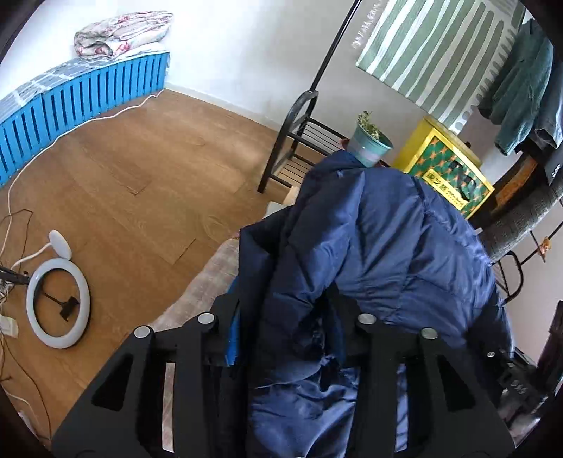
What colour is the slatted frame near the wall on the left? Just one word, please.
Blue
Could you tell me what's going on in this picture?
A gripper's dark fingers reach towards a bunched-up navy padded garment in a room with a potted plant, a metal rack and some hanging clothes.
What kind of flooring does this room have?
Brown wood-look planks
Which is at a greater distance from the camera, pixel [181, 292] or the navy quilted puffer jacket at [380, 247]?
Pixel [181, 292].
